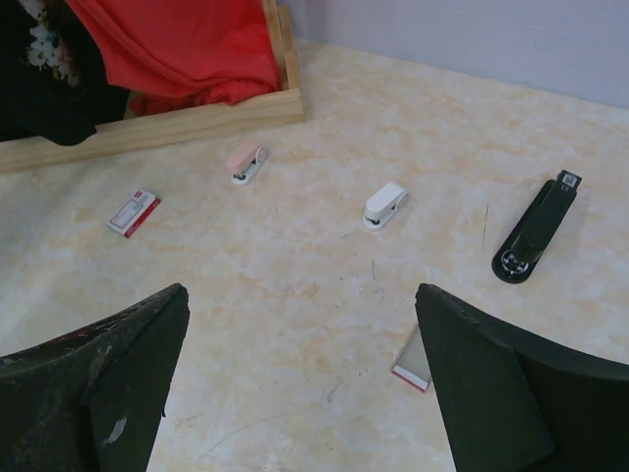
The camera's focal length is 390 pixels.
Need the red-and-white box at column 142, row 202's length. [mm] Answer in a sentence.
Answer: Physically, the red-and-white box at column 142, row 202 is about 66 mm in length.
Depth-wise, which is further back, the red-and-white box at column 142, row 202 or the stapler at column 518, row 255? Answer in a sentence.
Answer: Seen from the camera, of the red-and-white box at column 142, row 202 and the stapler at column 518, row 255 the further one is the red-and-white box.
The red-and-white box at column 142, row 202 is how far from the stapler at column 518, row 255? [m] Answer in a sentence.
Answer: Between the stapler at column 518, row 255 and the red-and-white box at column 142, row 202, the distance is 0.468 m.
